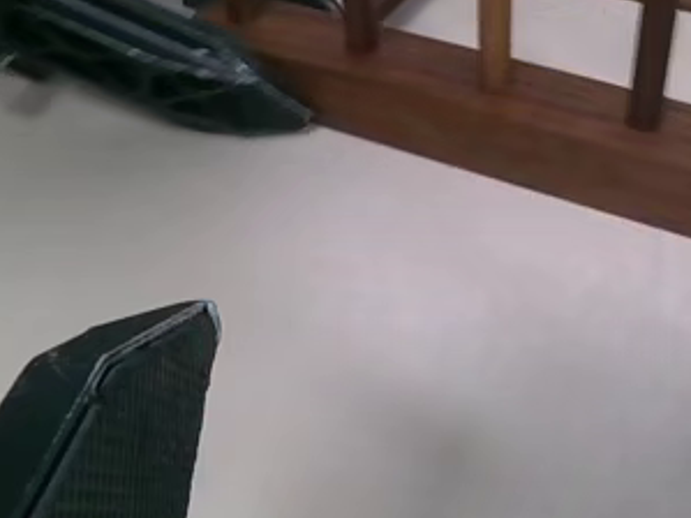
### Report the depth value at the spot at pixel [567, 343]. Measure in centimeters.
~17.8 centimeters

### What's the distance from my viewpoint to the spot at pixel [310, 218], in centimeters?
~21.4 centimeters

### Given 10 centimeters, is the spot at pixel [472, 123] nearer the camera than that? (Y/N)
N

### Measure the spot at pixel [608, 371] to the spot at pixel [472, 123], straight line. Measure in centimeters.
~7.0 centimeters

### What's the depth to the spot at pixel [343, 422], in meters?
~0.171 meters

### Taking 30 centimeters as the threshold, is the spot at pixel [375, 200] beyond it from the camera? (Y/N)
N

